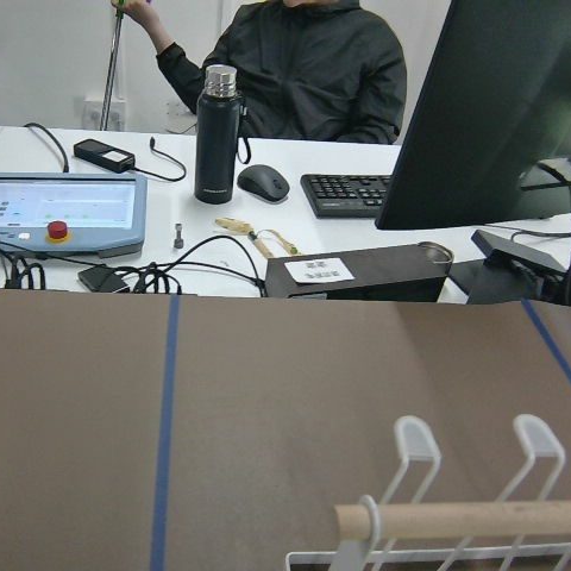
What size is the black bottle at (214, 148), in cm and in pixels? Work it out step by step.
Real size ≈ 22.8 cm
Endpoints: (208, 202), (224, 65)
Apparent size = √((224 − 208)² + (202 − 65)²) = 138 px
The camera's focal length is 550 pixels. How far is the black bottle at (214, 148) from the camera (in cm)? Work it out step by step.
Distance from the camera = focal length × real size / apparent size = 550 × 22.8 / 138 = 90.9 cm
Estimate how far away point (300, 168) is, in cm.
111.4
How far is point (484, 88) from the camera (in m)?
0.577
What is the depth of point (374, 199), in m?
0.993
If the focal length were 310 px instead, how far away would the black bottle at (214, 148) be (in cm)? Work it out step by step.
Distance from the camera = focal length × real size / apparent size = 310 × 22.8 / 138 = 51.2 cm
